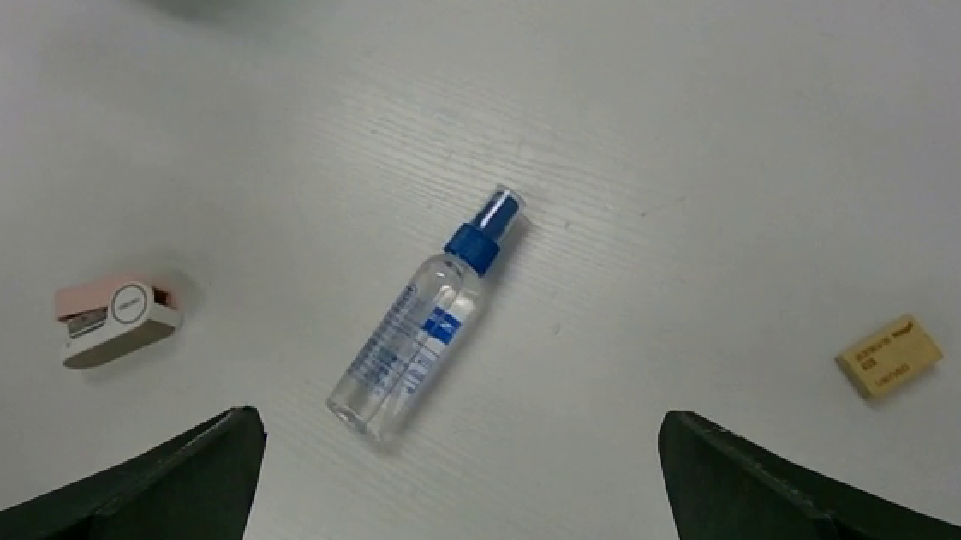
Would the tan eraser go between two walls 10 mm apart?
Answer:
No.
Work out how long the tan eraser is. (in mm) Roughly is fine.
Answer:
36
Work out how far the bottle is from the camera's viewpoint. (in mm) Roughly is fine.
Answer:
311
